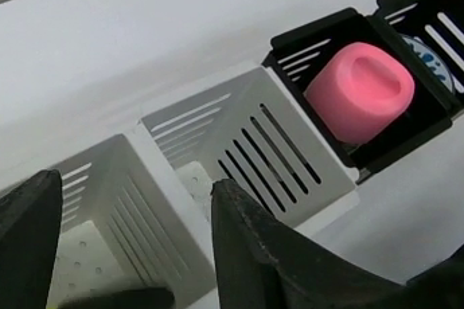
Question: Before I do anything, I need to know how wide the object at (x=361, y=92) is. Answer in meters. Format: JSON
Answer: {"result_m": 0.043}

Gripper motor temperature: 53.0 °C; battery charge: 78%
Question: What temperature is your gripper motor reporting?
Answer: My gripper motor is reporting 53.0 °C.

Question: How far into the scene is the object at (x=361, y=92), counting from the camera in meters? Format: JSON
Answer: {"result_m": 0.245}

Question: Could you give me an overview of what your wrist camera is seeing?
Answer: I see a diagonal row of slotted plastic baskets on a pale surface, with light grey or white ones toward the lower left and black ones at the upper right. A rounded pink object sits in a black basket, and something white and blue is partly visible beyond it. Dark gripper fingers reach in from the bottom of the view.

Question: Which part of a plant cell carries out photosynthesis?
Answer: The chloroplast

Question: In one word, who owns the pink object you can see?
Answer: Unknown

